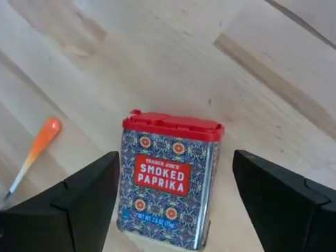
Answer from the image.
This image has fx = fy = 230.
Prompt: How much farther into the scene does the point at column 221, row 161 lie than the smoked paprika tin seen at column 167, row 181, in meters? Leave out the unit.
Response: 0.034

Prompt: How far is the smoked paprika tin seen at column 167, row 181 to the point at column 175, row 165, in meters? Leave out the unit.
Response: 0.012

Prompt: Depth of the point at column 208, row 168 from the viewer, in meters? Leave out the unit.
Response: 0.139

